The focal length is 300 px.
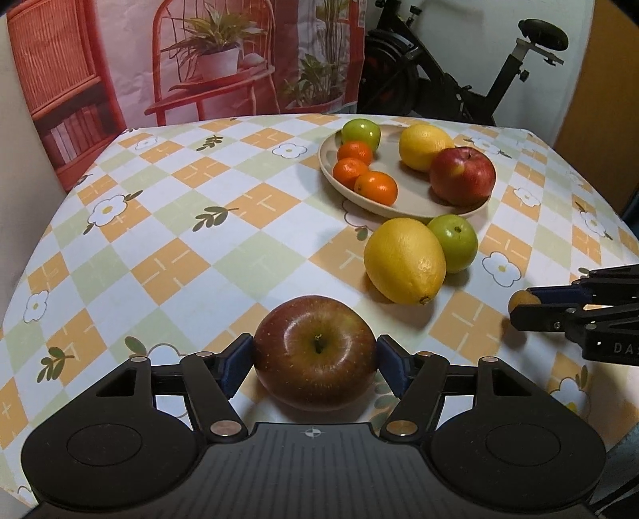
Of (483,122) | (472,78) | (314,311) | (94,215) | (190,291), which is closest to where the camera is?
(314,311)

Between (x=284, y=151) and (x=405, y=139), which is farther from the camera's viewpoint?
(x=284, y=151)

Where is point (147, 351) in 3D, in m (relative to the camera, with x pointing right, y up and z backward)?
(-0.121, -0.060, -0.187)

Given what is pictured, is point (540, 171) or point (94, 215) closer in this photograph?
point (94, 215)

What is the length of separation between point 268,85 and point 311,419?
101.1 cm

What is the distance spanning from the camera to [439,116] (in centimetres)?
115.0

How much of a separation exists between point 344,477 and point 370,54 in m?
1.52

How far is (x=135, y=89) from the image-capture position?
0.55 meters

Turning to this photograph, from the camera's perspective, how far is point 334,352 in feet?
0.43

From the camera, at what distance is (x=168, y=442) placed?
51mm

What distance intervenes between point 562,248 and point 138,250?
1.505 feet

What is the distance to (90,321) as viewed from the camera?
0.20m

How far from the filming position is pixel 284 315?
140 mm

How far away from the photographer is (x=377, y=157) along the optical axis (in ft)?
1.13

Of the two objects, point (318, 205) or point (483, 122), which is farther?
point (483, 122)

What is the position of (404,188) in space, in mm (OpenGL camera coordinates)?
(99, 88, -304)

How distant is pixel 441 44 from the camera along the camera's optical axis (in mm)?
1082

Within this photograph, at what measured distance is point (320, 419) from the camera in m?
0.16

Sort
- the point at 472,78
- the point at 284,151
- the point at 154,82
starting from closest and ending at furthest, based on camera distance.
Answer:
the point at 284,151, the point at 154,82, the point at 472,78

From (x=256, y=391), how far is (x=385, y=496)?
0.15 m

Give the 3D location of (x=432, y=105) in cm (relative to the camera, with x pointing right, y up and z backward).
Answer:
(54.5, 74.6, -113.8)

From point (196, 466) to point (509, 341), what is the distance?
0.23 meters

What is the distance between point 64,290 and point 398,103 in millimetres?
1442
